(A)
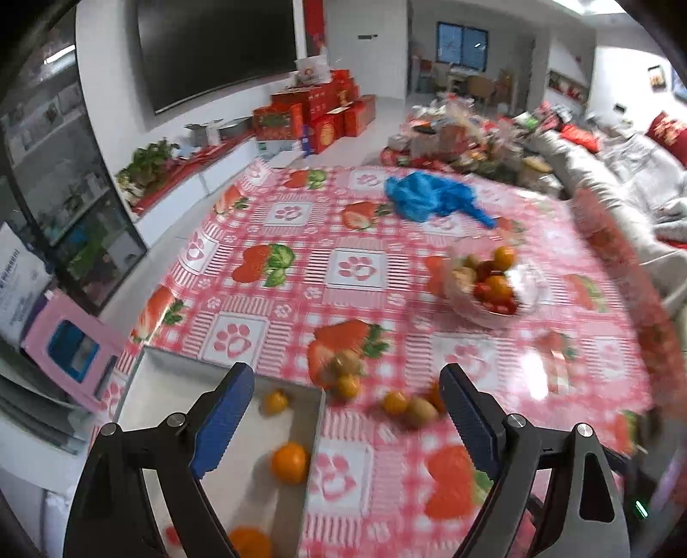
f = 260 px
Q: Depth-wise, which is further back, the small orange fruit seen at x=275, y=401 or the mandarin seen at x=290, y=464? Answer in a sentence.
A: It's the small orange fruit.
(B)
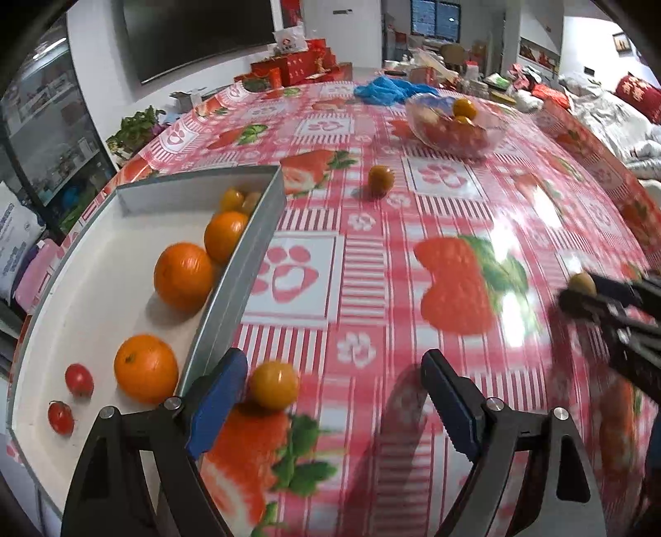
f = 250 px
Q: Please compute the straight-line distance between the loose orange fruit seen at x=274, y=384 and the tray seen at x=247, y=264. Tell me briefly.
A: Around 69 mm, point to point.
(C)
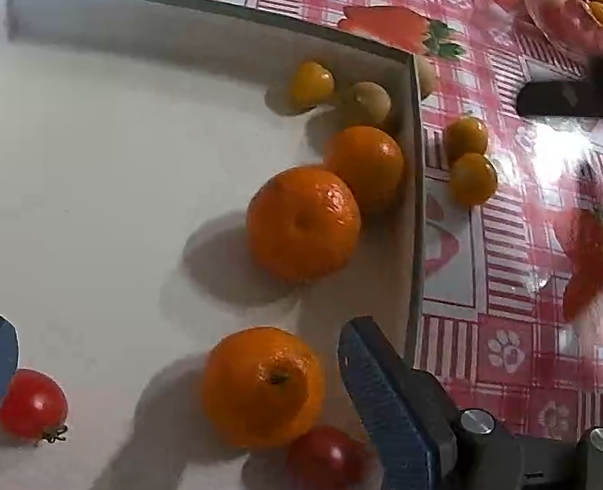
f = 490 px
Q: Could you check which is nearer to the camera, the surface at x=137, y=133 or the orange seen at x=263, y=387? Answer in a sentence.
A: The orange seen at x=263, y=387 sits closer.
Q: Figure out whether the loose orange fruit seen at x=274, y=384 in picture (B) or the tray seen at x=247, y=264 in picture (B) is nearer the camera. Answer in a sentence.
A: That would be the loose orange fruit.
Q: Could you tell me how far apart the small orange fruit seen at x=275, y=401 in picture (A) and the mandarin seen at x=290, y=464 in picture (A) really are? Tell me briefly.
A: Around 62 mm, point to point.
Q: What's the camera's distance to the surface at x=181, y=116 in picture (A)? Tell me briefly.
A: 1265 mm from the camera.
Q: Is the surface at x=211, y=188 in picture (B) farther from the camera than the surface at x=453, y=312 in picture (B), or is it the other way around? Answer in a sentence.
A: My answer is the surface at x=211, y=188 in picture (B).
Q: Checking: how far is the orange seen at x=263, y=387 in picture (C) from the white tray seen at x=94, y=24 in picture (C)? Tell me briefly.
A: About 194 mm apart.
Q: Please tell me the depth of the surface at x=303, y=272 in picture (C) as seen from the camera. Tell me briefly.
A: Approximately 165 mm.
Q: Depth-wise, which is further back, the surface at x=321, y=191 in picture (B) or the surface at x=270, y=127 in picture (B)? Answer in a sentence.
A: My answer is the surface at x=270, y=127 in picture (B).
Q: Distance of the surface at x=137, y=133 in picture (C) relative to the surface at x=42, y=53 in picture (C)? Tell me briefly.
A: Just about 79 mm.
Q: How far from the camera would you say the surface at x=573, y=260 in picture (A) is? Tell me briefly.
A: Maybe 348 mm.
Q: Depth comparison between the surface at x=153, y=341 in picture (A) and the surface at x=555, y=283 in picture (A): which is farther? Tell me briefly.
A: The surface at x=555, y=283 in picture (A), by depth.
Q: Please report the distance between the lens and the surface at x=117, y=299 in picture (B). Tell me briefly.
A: Approximately 151 mm.
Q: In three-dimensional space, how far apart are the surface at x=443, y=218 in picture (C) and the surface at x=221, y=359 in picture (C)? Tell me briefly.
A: Approximately 126 mm.
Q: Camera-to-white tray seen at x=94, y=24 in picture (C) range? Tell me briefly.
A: 211 mm.
